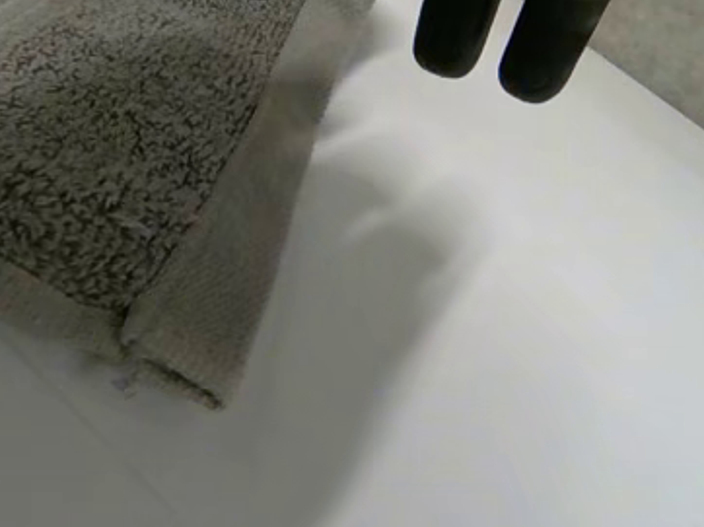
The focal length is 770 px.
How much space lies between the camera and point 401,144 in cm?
36.9

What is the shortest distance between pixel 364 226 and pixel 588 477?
0.415ft

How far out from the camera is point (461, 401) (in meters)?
0.292

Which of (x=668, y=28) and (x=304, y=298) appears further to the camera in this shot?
(x=668, y=28)

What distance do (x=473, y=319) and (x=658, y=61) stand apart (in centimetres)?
33.6

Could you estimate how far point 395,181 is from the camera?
0.349 meters

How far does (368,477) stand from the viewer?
0.254 metres

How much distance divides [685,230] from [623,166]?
48mm

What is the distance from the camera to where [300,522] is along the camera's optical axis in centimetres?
23.3

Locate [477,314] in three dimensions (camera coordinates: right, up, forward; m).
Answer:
(0.050, -0.020, 0.324)

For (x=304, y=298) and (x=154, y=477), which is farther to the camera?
(x=304, y=298)

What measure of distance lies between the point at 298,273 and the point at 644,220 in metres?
0.229

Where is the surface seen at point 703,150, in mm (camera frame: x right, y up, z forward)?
(227, 75, 532)

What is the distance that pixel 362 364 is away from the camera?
279 mm

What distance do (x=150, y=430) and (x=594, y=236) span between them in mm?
258

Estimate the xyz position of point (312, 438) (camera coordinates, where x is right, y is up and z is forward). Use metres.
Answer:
(-0.013, -0.056, 0.251)

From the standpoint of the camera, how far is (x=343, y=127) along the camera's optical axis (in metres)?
0.354

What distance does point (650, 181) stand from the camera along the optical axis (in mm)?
468

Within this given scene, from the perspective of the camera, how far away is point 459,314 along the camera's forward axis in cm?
31.8

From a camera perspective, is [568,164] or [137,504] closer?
[137,504]

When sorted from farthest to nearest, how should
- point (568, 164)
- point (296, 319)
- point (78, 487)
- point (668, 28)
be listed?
point (668, 28), point (568, 164), point (296, 319), point (78, 487)

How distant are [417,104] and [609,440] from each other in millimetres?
183

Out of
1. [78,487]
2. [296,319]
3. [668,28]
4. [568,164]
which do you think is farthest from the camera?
[668,28]
